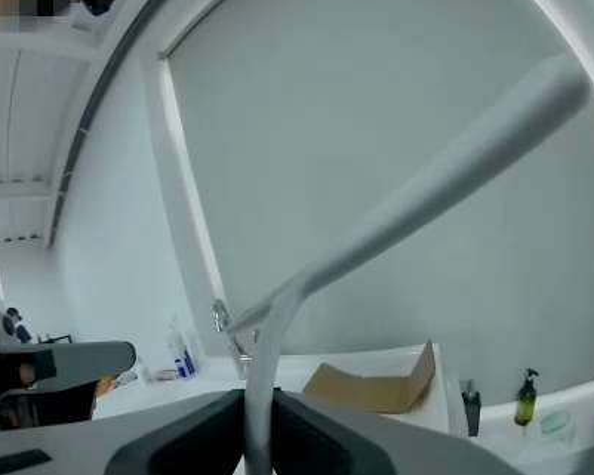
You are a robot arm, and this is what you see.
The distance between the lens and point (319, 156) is 66.8 centimetres.
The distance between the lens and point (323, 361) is 50.0 centimetres.
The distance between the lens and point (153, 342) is 90.3 centimetres.
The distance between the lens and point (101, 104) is 107.3 centimetres.
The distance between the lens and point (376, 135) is 58.8 centimetres.
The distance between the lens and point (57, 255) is 210.9 centimetres.
